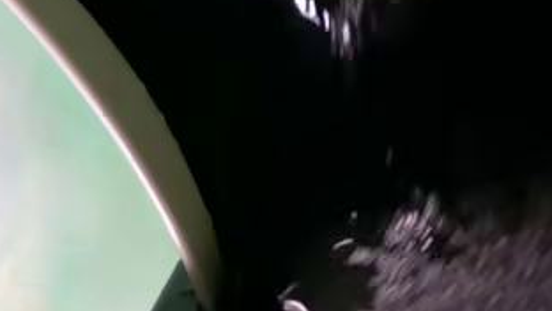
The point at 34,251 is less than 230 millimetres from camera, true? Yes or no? yes
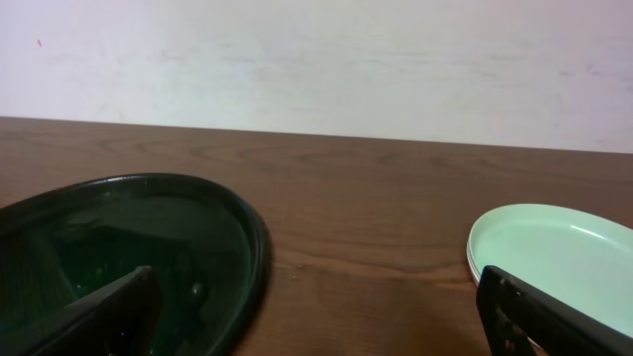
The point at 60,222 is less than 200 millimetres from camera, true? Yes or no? no
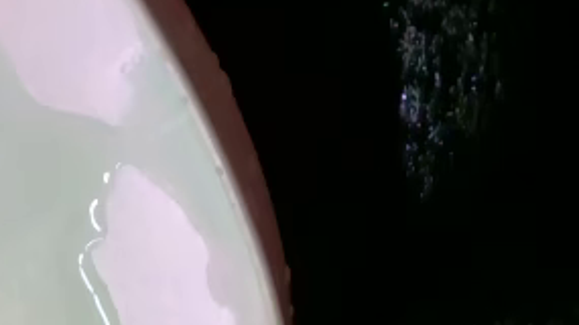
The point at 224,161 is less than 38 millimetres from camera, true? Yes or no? no
